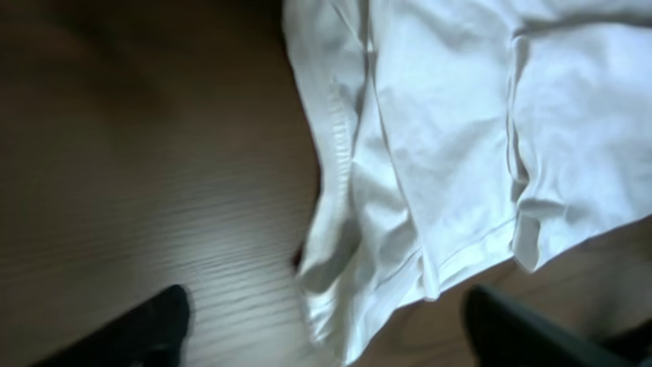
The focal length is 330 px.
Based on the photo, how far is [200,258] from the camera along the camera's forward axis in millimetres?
181

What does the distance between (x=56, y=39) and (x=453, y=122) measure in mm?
217

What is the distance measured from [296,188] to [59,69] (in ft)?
0.40

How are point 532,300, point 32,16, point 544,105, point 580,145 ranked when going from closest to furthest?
point 32,16, point 544,105, point 580,145, point 532,300

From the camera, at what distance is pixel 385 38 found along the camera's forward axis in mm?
190

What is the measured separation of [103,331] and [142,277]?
12.0 cm

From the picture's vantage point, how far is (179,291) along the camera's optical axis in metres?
0.09

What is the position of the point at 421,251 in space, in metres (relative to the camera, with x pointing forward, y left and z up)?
(0.228, -0.063, -0.047)

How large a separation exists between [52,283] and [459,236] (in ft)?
0.81

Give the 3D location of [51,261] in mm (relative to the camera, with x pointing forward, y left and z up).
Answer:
(153, 130, -36)

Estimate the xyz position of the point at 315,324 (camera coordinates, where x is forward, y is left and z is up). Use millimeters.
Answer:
(218, 9, -93)

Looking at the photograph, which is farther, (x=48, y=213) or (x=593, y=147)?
(x=593, y=147)

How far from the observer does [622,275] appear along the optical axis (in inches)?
15.33

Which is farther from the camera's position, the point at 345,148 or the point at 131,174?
the point at 345,148

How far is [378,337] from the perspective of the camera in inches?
9.89

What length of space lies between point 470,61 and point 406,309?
0.18m

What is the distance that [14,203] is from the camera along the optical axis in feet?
0.47

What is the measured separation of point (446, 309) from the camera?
27.5 centimetres

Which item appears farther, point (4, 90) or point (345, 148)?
point (345, 148)

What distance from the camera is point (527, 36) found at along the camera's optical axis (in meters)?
0.23

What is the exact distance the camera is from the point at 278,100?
17.8cm

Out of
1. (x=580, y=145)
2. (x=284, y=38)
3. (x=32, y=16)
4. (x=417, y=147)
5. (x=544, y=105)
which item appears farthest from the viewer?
(x=580, y=145)

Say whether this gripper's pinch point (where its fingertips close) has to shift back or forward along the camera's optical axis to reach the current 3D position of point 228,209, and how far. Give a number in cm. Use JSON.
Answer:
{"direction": "forward", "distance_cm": 8.6}

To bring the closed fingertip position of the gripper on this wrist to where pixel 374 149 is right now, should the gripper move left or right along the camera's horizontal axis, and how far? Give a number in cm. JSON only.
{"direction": "right", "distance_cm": 2.8}

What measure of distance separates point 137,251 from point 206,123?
0.07 m

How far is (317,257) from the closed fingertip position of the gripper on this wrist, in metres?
0.12

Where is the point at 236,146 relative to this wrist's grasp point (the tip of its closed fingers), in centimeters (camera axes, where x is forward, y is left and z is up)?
(7.9, 4.8, 5.3)
